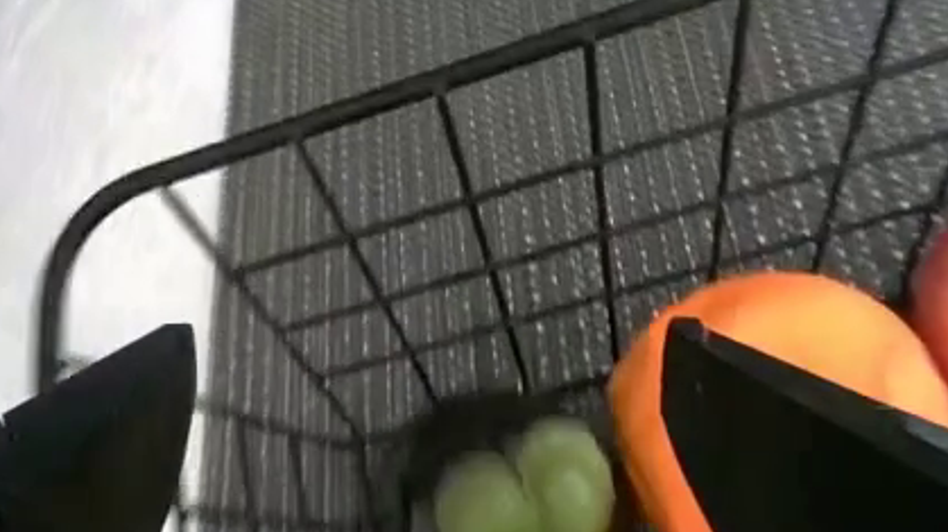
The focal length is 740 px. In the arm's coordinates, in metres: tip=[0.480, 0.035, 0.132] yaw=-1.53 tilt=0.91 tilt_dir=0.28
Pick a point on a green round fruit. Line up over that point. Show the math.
Green round fruit: at (485, 517)
Going straight down, the gripper lands at: (500, 444)
Gap right in the image ~ -0.004 m
Gap up in the image ~ -0.015 m
Image right, in the arm's axes = (cos(yaw), sin(yaw)) = (cos(-1.53), sin(-1.53)) = (0.041, -0.999)
Image up, in the arm's axes = (-sin(yaw), cos(yaw)) = (0.999, 0.041)
Move = gap right * image right + gap up * image up = -0.004 * (0.041, -0.999) + (-0.015) * (0.999, 0.041) = (-0.015, 0.003) m
Target = tip + move = (0.480, 0.035) + (-0.015, 0.003) = (0.465, 0.038) m
Length of the move = sqrt((-0.015)**2 + 0.003**2) = 0.015 m
Already lined up (within 0.02 m)? 0.015 < 0.02, so yes
